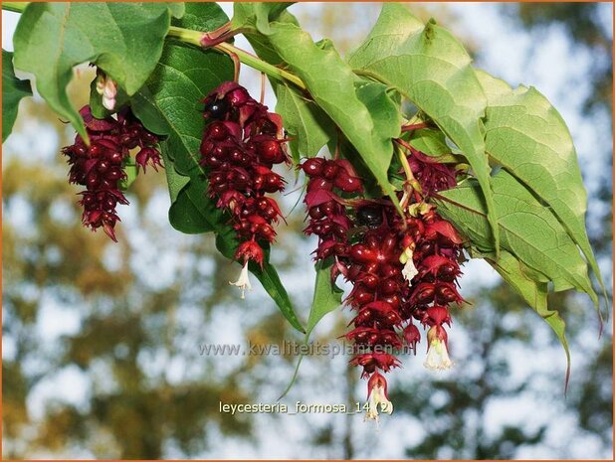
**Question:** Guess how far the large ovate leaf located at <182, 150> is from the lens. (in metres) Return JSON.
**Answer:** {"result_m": 0.438}

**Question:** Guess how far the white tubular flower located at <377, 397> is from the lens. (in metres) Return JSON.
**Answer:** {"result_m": 0.394}

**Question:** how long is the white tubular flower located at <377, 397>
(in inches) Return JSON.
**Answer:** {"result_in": 0.6}

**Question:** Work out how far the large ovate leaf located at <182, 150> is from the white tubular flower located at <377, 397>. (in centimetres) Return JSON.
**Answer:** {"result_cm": 11.3}

